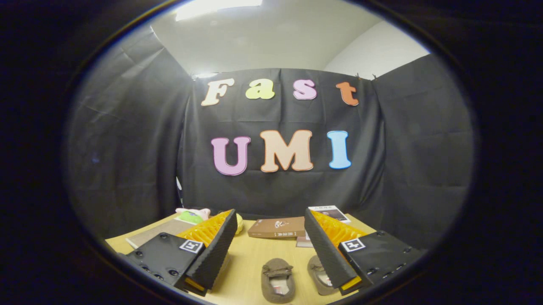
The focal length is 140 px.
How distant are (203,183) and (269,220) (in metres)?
0.626

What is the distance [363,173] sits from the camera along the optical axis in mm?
876

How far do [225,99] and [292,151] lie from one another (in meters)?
0.749

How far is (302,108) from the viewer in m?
0.988

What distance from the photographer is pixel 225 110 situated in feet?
3.339

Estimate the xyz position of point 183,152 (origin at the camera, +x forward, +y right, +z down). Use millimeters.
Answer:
(949, -728, -49)

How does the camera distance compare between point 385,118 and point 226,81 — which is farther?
point 226,81

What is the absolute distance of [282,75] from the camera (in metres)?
1.031

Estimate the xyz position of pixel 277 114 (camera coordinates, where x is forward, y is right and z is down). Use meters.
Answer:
(0.989, 0.023, -0.374)

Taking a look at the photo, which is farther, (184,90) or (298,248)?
(184,90)

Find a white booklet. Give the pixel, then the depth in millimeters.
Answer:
(331, 213), 592 millimeters

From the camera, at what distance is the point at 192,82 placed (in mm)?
1005

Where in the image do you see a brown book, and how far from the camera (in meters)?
(277, 228), 0.556 meters

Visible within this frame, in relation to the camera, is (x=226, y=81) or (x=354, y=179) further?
(x=226, y=81)

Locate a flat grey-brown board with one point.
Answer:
[155,234]

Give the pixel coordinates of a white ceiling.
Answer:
(254, 37)

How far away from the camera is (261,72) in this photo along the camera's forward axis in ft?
3.416

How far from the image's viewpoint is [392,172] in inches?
31.44

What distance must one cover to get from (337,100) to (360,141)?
1.420ft

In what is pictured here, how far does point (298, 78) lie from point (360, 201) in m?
1.268

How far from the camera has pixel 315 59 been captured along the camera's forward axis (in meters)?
1.503

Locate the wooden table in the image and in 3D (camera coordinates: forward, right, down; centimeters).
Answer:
[250, 258], at (36.9, -8.7, 41.8)
